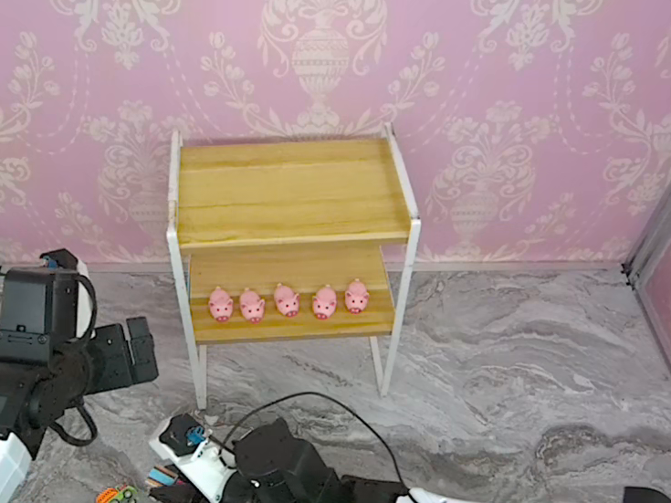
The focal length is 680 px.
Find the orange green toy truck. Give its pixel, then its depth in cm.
(113, 502), 92.3 cm
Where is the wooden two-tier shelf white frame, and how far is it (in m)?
(270, 241), 0.797 m
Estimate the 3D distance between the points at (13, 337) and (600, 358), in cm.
92.9
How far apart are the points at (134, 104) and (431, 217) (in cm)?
53.2
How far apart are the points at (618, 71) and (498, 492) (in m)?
0.63
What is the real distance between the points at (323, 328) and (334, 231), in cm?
17.2
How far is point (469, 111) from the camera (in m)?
1.03
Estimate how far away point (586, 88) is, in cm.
100.1
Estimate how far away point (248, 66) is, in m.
0.97
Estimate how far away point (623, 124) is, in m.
1.05
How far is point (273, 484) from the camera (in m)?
0.59
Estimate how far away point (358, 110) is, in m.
1.03
